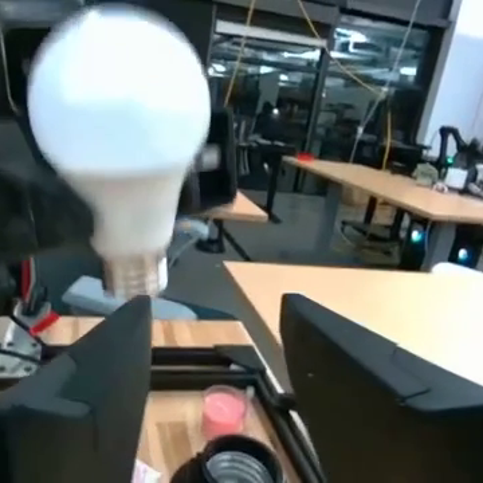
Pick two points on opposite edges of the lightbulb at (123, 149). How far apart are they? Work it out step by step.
Real span ≈ 4.9 cm
Opposite edges: (65, 178), (210, 108)
Apparent span = √((210 - 65)² + (178 - 108)²) = 161 px
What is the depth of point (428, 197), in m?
2.620
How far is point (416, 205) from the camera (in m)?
2.362
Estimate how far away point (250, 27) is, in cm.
414.7
